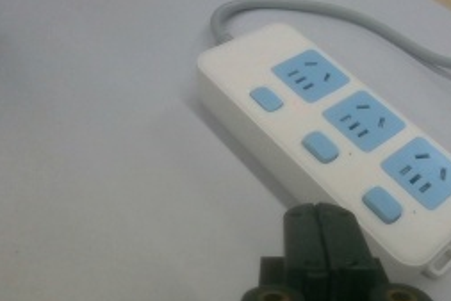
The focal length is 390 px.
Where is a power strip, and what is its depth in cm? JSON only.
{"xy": [346, 152], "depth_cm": 19.5}
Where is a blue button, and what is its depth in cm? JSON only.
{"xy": [380, 200], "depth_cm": 17.9}
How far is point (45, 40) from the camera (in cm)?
25.4
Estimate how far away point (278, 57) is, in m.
0.23
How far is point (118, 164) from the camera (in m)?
0.21
